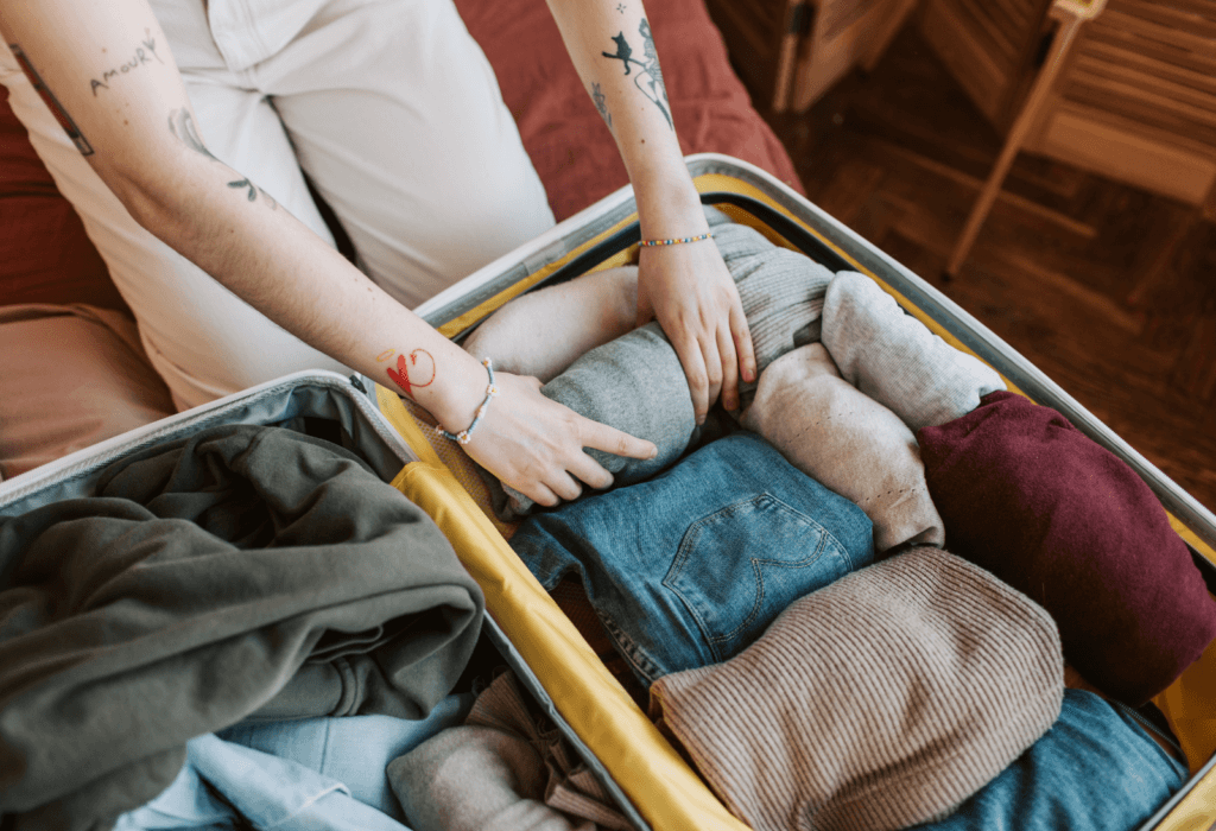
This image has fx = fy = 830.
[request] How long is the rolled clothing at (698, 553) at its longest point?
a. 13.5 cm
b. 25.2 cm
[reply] b
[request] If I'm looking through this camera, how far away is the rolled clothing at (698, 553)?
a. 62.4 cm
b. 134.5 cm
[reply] a
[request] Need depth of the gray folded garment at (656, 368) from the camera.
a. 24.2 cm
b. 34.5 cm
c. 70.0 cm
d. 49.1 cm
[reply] c
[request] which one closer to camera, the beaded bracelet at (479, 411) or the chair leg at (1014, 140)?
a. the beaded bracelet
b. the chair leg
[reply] a
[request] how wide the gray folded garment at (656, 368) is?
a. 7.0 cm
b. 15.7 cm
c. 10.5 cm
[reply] c
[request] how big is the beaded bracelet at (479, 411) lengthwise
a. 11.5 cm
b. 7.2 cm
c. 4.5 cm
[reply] b
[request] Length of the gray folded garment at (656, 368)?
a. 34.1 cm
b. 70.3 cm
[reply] a
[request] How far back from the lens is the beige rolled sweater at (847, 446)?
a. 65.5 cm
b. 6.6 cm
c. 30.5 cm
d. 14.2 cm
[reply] a
